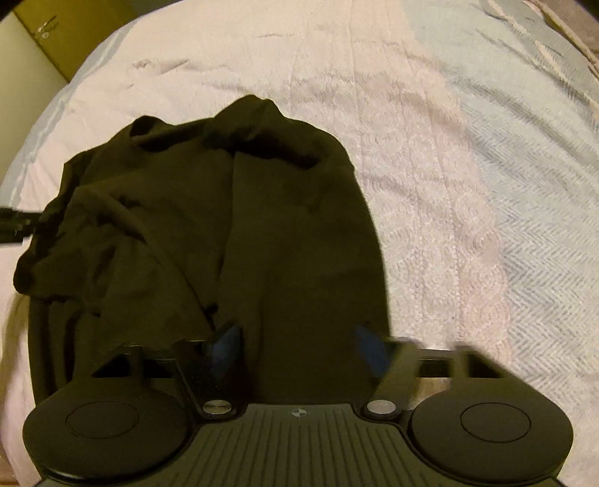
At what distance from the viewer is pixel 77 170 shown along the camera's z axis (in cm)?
24.1

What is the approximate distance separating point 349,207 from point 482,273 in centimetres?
9.5

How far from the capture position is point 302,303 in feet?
0.460

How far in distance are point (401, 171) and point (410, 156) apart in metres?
0.017

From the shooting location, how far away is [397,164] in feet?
0.613

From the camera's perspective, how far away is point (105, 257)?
0.185m

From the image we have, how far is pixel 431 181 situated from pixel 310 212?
0.309 ft

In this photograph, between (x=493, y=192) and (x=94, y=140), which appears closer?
(x=493, y=192)

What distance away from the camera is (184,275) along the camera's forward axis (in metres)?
0.162

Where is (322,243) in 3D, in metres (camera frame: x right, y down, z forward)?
(0.016, -0.010, 0.151)

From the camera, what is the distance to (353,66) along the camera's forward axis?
24.2cm

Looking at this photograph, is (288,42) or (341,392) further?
(288,42)

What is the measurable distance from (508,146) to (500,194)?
0.196 ft

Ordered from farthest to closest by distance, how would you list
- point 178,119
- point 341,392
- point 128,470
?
point 178,119 > point 341,392 > point 128,470

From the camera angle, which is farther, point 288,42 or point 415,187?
point 288,42

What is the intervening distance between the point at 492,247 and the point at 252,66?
1.067 feet

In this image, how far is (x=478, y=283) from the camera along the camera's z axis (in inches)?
5.73

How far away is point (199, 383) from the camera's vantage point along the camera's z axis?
6.3 centimetres

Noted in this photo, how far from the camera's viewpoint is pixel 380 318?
13.5cm

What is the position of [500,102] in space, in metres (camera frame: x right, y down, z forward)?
(0.209, -0.162, 0.187)

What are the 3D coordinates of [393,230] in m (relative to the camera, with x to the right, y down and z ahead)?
(0.064, -0.020, 0.170)

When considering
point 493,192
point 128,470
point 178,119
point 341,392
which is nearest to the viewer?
point 128,470

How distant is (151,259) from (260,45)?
334mm
